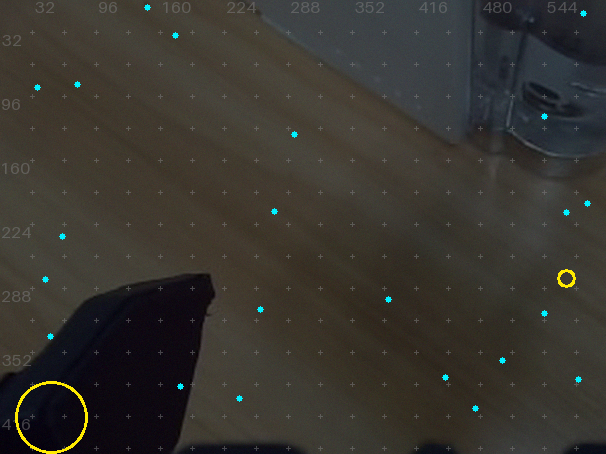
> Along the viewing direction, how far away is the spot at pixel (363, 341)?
Approximately 28 cm.
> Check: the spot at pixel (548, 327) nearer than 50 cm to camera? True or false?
True.
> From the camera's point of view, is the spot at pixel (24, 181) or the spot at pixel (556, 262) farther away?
The spot at pixel (24, 181).
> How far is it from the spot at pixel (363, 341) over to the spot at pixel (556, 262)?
Approximately 10 cm.
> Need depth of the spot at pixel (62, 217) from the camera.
Approximately 34 cm.
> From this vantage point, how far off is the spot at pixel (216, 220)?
Approximately 32 cm.
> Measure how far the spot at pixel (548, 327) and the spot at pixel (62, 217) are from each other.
Approximately 25 cm.
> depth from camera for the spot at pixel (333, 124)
Approximately 32 cm.
